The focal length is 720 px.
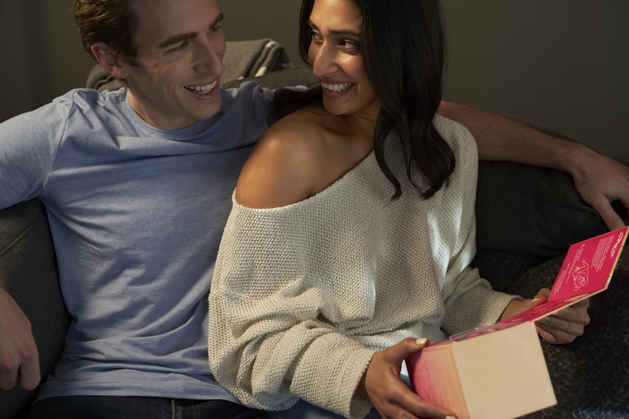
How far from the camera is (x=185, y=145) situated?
139 centimetres

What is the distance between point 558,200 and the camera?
1.49 metres

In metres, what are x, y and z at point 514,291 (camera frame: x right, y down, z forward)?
(0.43, 0.17, 1.52)

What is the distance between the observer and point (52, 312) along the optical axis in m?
1.37

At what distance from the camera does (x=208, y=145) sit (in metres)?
1.41

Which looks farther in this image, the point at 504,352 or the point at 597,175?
the point at 597,175

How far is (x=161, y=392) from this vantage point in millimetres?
1292

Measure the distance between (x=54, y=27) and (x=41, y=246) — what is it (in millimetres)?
1514

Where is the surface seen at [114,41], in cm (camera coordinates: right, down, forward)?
(-37, -31, 134)

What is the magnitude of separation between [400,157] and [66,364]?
2.50ft

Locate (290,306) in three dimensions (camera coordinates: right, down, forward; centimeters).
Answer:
(-4, 17, 122)

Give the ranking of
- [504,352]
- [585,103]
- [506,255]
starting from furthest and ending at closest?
[585,103], [506,255], [504,352]

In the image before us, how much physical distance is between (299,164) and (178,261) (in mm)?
307

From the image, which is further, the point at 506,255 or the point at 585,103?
the point at 585,103

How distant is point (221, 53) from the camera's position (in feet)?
4.54

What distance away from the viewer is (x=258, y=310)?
48.2 inches

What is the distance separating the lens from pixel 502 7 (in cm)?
237

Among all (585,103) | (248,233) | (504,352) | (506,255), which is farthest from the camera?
(585,103)

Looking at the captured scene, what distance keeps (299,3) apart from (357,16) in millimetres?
1334

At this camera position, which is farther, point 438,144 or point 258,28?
point 258,28

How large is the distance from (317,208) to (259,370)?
305 mm

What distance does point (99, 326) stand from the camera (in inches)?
54.7

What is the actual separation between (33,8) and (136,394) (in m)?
1.80
